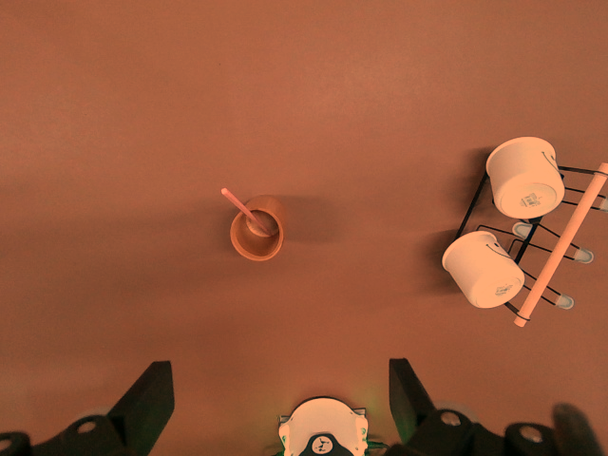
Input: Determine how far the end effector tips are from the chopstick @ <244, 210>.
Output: I estimate 0.379 m.
